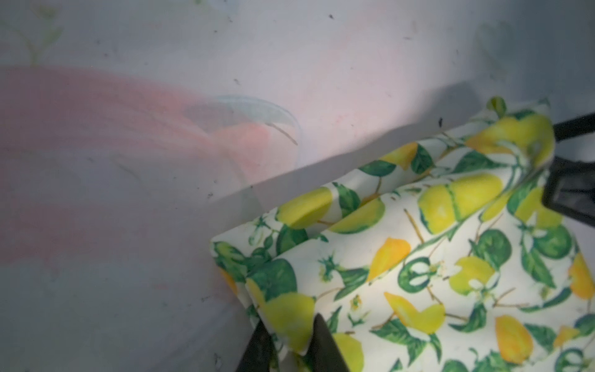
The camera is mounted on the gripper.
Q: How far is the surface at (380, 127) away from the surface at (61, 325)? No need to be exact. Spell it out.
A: seventeen centimetres
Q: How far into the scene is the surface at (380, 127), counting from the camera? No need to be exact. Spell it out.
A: twelve centimetres
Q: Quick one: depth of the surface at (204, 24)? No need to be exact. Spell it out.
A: ten centimetres
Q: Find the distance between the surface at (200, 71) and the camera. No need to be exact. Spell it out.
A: ten centimetres
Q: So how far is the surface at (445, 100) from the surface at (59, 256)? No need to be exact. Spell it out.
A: twenty-one centimetres
